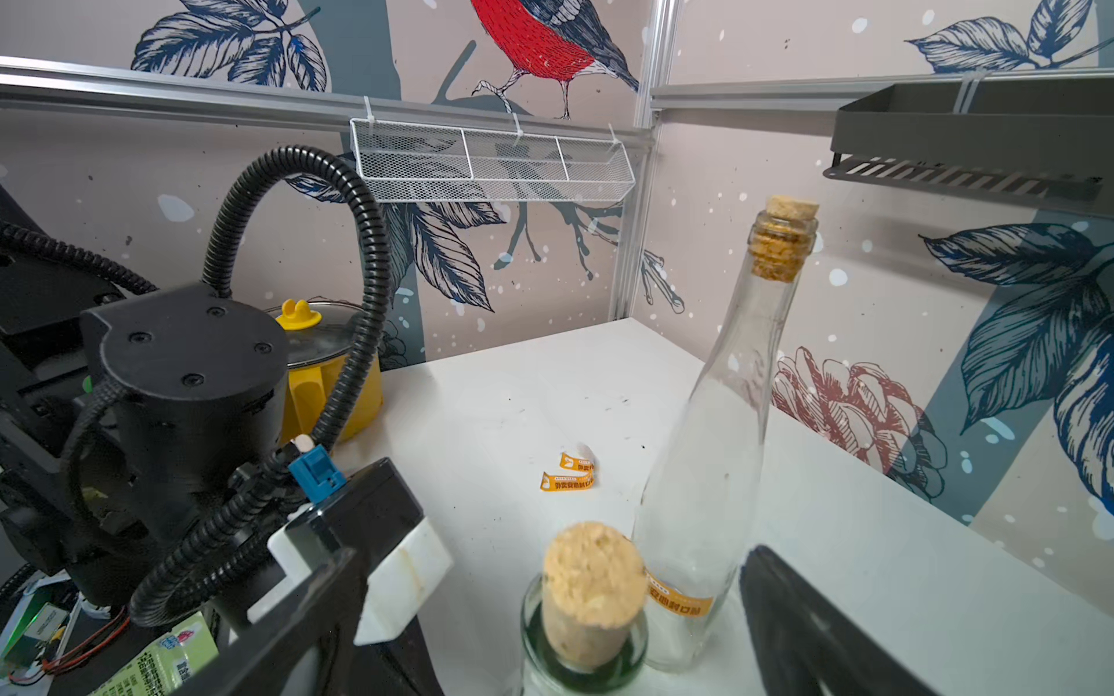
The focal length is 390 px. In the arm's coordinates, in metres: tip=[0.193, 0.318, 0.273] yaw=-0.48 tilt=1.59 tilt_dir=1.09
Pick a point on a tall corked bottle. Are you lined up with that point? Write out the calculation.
Tall corked bottle: at (694, 520)
Spot straight below the gripper: (556, 566)
Offset right in the picture ~ 0.095 m
Offset up in the picture ~ 0.112 m
Picture right, in the arm's axes = (cos(yaw), sin(yaw)) = (cos(-0.48), sin(-0.48)) = (0.887, -0.462)
Picture up, in the arm's axes = (-sin(yaw), cos(yaw)) = (0.462, 0.887)
Move = offset right * picture right + offset up * picture up = 0.095 * (0.887, -0.462) + 0.112 * (0.462, 0.887) = (0.136, 0.055) m
New position = tip + move = (0.193, 0.318) + (0.136, 0.055) = (0.329, 0.373) m
Length of the move = sqrt(0.136**2 + 0.055**2) = 0.147 m
Lined up (within 0.02 m)? 0.147 >= 0.02, so no
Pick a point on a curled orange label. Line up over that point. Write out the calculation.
Curled orange label: at (686, 605)
Spot straight below the gripper: (556, 566)
Offset right in the picture ~ 0.103 m
Offset up in the picture ~ 0.105 m (measured parallel to the ground, though from here the point appears below the landing spot)
Picture right, in the arm's axes = (cos(yaw), sin(yaw)) = (cos(-0.48), sin(-0.48)) = (0.887, -0.462)
Picture up, in the arm's axes = (-sin(yaw), cos(yaw)) = (0.462, 0.887)
Move = offset right * picture right + offset up * picture up = 0.103 * (0.887, -0.462) + 0.105 * (0.462, 0.887) = (0.140, 0.046) m
New position = tip + move = (0.193, 0.318) + (0.140, 0.046) = (0.333, 0.364) m
Length of the move = sqrt(0.140**2 + 0.046**2) = 0.147 m
Lined up before the move (within 0.02 m)? 0.147 >= 0.02, so no
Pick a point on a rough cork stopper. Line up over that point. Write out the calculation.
Rough cork stopper: at (783, 233)
Spot straight below the gripper: (556, 566)
Offset right in the picture ~ 0.103 m
Offset up in the picture ~ 0.126 m
Picture right, in the arm's axes = (cos(yaw), sin(yaw)) = (cos(-0.48), sin(-0.48)) = (0.887, -0.462)
Picture up, in the arm's axes = (-sin(yaw), cos(yaw)) = (0.462, 0.887)
Move = offset right * picture right + offset up * picture up = 0.103 * (0.887, -0.462) + 0.126 * (0.462, 0.887) = (0.150, 0.064) m
New position = tip + move = (0.193, 0.318) + (0.150, 0.064) = (0.343, 0.382) m
Length of the move = sqrt(0.150**2 + 0.064**2) = 0.163 m
Lined up before the move (within 0.02 m)? 0.163 >= 0.02, so no
